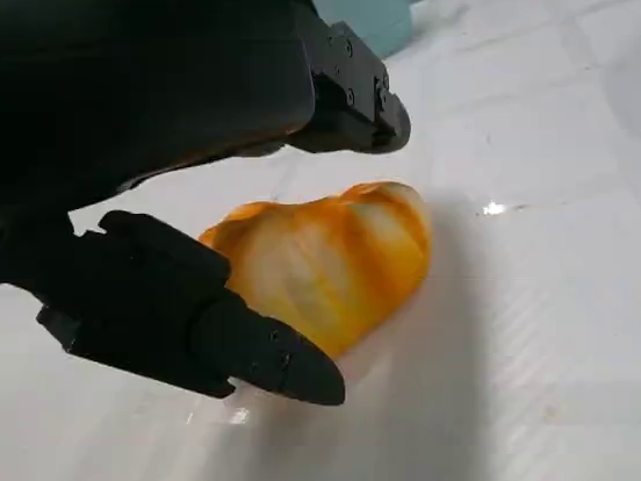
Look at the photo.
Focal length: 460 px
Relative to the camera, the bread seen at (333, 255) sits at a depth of 15.6 cm.
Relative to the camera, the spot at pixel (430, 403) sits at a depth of 14.7 cm.
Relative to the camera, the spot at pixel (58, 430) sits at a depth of 21.2 cm.
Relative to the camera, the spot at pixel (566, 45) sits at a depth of 28.5 cm.
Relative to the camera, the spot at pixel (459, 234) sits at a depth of 19.9 cm.
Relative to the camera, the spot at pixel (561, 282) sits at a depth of 16.0 cm.
